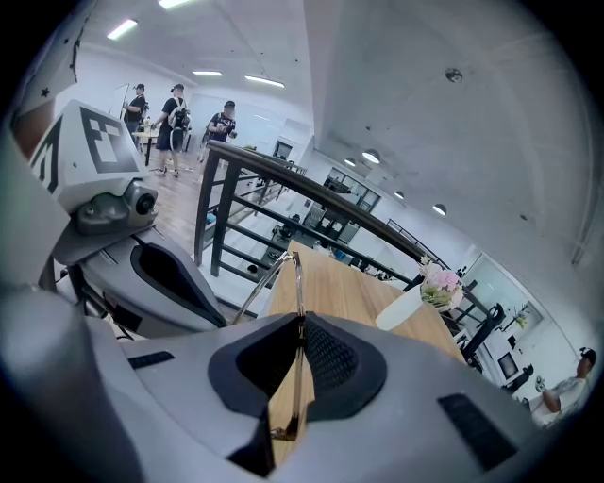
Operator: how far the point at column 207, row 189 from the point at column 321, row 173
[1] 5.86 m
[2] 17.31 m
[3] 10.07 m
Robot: [1]
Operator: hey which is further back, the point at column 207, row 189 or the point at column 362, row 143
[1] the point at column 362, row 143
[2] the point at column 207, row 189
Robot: [1]
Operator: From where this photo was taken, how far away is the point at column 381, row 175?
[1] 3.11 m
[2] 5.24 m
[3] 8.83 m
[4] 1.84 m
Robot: [2]
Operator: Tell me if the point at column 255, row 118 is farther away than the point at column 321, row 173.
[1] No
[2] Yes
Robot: [1]
